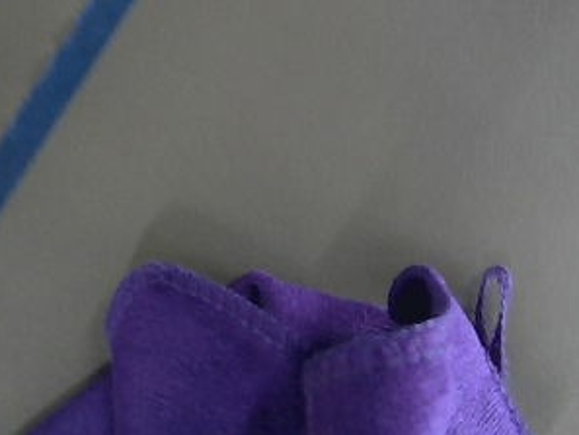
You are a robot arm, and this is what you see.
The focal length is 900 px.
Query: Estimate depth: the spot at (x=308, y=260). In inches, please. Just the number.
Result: 10.2
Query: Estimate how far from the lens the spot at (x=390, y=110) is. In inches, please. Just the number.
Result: 10.0
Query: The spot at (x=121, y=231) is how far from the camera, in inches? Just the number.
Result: 9.8
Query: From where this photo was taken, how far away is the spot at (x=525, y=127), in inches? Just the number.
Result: 10.3
